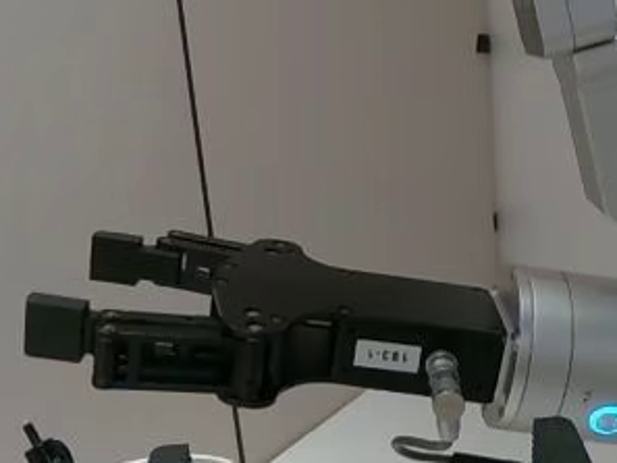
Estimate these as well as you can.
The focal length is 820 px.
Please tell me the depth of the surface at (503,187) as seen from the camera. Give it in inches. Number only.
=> 31.8
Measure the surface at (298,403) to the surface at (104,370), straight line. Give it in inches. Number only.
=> 13.8
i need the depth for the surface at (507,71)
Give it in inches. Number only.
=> 30.4
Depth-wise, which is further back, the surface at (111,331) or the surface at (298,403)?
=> surface at (298,403)
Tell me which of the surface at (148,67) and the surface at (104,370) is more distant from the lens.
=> surface at (148,67)
